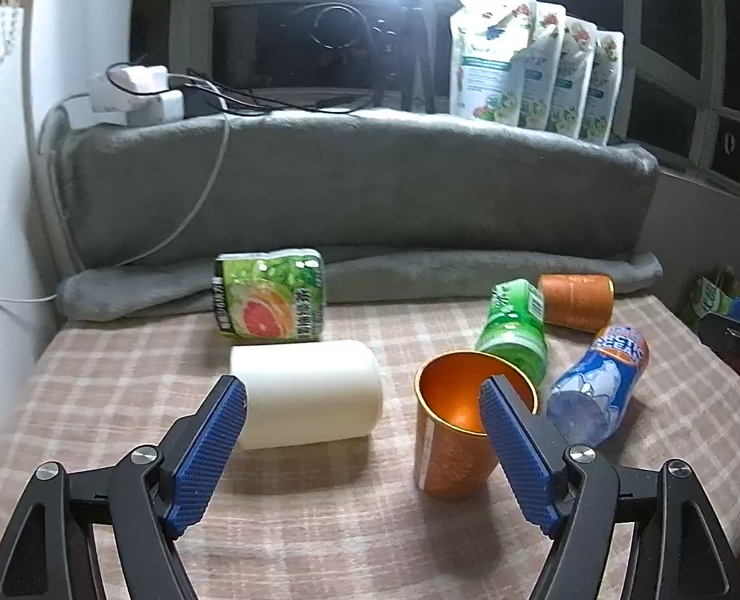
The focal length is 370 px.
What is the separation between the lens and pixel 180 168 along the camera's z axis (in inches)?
13.39

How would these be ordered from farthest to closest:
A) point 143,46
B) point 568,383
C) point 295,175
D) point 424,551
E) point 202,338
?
point 143,46
point 295,175
point 202,338
point 568,383
point 424,551

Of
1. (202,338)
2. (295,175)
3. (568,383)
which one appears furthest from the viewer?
(295,175)

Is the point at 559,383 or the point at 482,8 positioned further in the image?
the point at 482,8

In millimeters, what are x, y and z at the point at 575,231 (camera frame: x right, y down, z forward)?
(296, -95, 467)

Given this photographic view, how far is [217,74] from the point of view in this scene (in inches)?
35.79

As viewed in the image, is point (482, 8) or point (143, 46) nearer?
point (482, 8)

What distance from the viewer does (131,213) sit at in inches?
13.88

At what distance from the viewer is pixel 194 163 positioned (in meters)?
0.34

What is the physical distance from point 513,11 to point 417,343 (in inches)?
19.23

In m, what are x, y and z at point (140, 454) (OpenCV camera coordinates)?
(-0.054, 0.037, 0.070)

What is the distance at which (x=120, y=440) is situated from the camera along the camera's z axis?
0.23 meters

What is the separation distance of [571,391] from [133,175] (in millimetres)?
466

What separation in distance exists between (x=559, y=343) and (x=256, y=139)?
394 mm

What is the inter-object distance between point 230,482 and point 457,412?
16.3cm

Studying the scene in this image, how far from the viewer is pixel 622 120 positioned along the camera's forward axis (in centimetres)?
112.1

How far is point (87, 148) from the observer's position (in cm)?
29.8

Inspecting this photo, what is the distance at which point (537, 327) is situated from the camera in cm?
30.0

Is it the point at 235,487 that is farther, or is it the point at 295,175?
the point at 295,175

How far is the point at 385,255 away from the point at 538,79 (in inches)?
15.02

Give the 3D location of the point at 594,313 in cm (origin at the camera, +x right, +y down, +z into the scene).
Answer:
(24.8, 1.7, 35.6)

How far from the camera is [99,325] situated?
338 millimetres

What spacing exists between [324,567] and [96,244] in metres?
0.42
